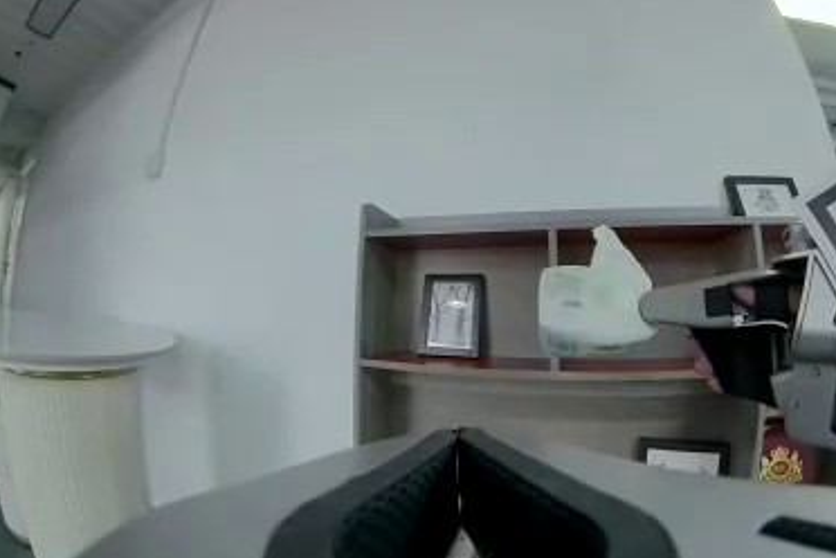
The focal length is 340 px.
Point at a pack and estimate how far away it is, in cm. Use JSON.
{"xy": [594, 300], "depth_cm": 27.0}
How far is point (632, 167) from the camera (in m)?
0.576
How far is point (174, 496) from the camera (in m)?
0.782
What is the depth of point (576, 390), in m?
0.543
